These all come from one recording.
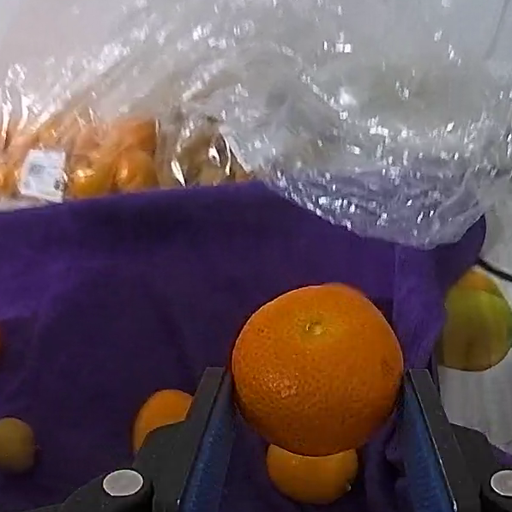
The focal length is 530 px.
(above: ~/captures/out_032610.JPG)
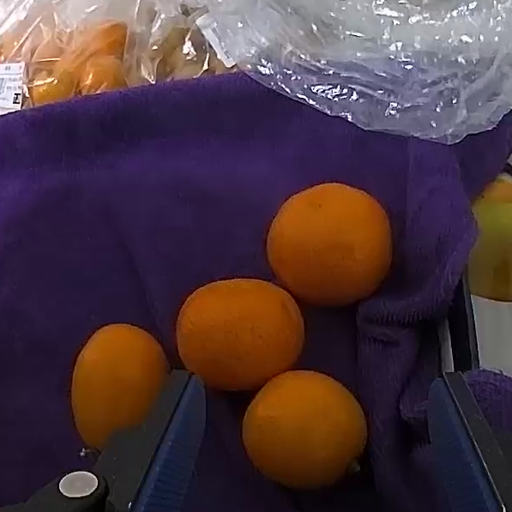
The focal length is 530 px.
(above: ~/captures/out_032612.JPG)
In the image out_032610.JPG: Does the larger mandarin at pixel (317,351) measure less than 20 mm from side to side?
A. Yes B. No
B. No
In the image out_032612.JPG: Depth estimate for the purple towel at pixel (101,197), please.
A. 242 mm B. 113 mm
A. 242 mm
